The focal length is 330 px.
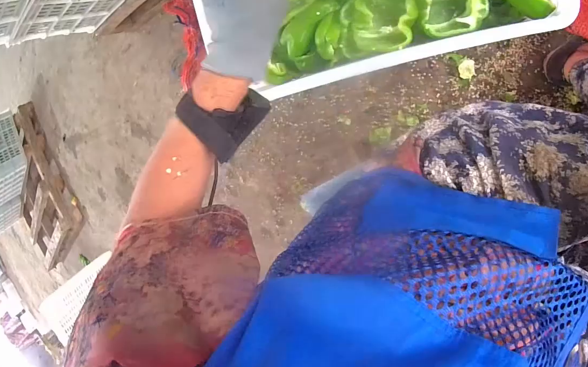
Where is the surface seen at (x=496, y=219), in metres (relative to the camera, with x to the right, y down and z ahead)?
(0.147, 0.029, 0.210)

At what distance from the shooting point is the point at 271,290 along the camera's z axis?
18.4 cm

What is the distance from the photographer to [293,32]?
42.4 centimetres

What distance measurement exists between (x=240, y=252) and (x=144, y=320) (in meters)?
0.098

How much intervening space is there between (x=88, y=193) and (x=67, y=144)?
0.740ft

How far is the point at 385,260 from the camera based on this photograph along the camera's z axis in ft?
0.719

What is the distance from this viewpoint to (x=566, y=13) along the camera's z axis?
0.266 metres

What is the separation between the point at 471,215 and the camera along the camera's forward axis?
0.718ft

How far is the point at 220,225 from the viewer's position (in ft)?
0.864

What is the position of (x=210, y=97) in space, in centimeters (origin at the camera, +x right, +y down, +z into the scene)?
(-7.7, -7.5, 28.6)

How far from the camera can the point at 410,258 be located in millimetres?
208

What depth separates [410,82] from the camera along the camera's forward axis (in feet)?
2.023

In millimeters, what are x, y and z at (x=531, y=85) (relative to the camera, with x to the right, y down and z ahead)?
(465, -197, 517)

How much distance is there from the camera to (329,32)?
396mm

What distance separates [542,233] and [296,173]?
64.0 centimetres
